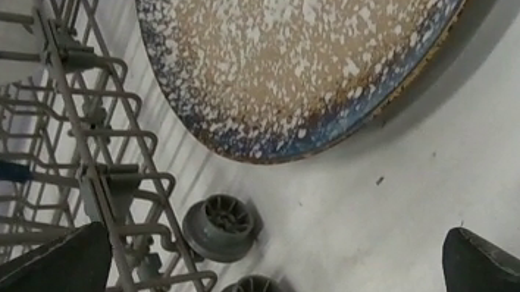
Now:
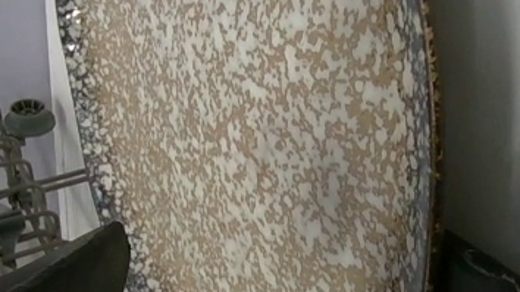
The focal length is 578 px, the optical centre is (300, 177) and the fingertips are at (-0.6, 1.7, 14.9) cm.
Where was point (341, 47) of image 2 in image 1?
out of view
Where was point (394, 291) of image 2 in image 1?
out of view
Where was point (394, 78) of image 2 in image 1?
out of view
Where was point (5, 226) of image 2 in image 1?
out of view
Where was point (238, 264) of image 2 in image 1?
[278, 10]
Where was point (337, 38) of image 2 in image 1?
out of view
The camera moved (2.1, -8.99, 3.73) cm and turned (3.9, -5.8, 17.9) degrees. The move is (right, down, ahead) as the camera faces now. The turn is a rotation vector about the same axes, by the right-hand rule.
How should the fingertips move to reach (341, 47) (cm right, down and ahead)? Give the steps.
In image 1: out of view, so can't triangulate
Depth by eye ≈ 15.2 cm
Right of the camera = (x − centre x) × depth ÷ focal length = (341 − 300) × 15.2 ÷ 578 = 1.1 cm
Down from the camera = (y − centre y) × depth ÷ focal length = (47 − 177) × 15.2 ÷ 578 = -3.4 cm
From the fingertips = (right, down, depth) − fingertips = (1.1, -3.4, 15.2) − (-0.6, 1.7, 14.9) = (1.7, -5.1, 0.3) cm
Is that point where the fingertips would close? no
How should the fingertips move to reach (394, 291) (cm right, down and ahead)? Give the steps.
In image 1: out of view, so can't triangulate
Depth by eye ≈ 14.7 cm
Right of the camera = (x − centre x) × depth ÷ focal length = (394 − 300) × 14.7 ÷ 578 = 2.4 cm
Down from the camera = (y − centre y) × depth ÷ focal length = (291 − 177) × 14.7 ÷ 578 = 2.9 cm
From the fingertips = (right, down, depth) − fingertips = (2.4, 2.9, 14.7) − (-0.6, 1.7, 14.9) = (3.0, 1.2, -0.2) cm
Is that point where the fingertips would close? maybe
